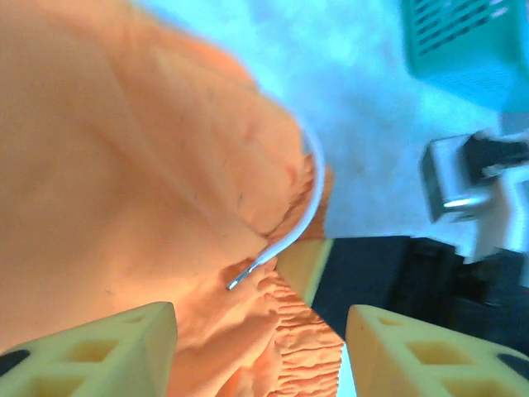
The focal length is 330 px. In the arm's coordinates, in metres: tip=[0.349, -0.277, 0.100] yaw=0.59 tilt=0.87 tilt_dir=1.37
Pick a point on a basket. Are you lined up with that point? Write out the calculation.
Basket: pixel (464, 41)
Spot straight below the gripper: (152, 286)
Error right in the picture ≈ 0.244 m
Error up in the picture ≈ 0.195 m
Picture right, in the arm's axes = (cos(yaw), sin(yaw)) = (cos(0.59), sin(0.59)) = (0.831, 0.556)
Picture up, in the arm's axes = (-sin(yaw), cos(yaw)) = (-0.556, 0.831)
Move = error right × picture right + error up × picture up = 0.244 × (0.831, 0.556) + 0.195 × (-0.556, 0.831) = (0.094, 0.298) m
New position = tip + move = (0.349, -0.277) + (0.094, 0.298) = (0.443, 0.021) m
Distance to move = √(0.094² + 0.298²) = 0.312 m
Lined up (within 0.02 m)? 0.312 ≥ 0.02, so no
